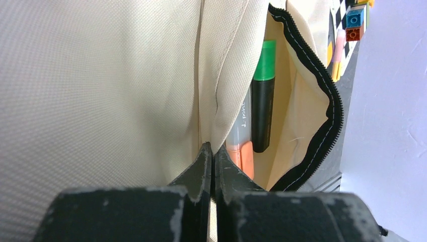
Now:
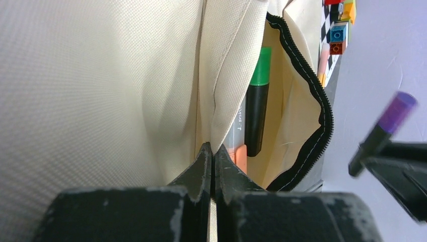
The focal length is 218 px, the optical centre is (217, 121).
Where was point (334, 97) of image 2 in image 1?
[352, 85]
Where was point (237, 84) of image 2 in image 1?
[238, 84]
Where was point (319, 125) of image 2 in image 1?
[327, 119]
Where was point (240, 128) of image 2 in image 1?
[244, 125]
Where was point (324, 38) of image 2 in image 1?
[339, 24]
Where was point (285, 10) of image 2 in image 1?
[288, 1]
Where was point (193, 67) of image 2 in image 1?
[193, 66]
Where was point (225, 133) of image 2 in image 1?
[226, 133]
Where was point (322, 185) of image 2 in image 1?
[340, 177]
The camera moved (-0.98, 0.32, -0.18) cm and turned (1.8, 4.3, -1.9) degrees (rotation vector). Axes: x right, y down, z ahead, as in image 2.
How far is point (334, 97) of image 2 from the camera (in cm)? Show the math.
In image 1: (352, 85)
Lens distortion: small
Without the rotation = (352, 85) rotated by (-1.8, -4.3, 1.9) degrees = (331, 97)
Shift in x = 331 - 334 = -3 px, too small to triangulate
Depth ≈ 71.9 cm
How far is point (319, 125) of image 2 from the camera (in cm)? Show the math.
In image 1: (327, 119)
Lens distortion: small
Without the rotation = (327, 119) rotated by (-1.8, -4.3, 1.9) degrees = (307, 129)
Shift in x = 307 - 319 = -12 px
Pixels from centre = 307 - 217 = 90 px
Depth = (focal length * move right - pixels from centre * move ahead) / shift = (218 * (-0.98) - 90 * (-0.18)) / (-12) = (-213.64 - (-16.2)) / (-12) = -197.44 / (-12) = 16.5 cm
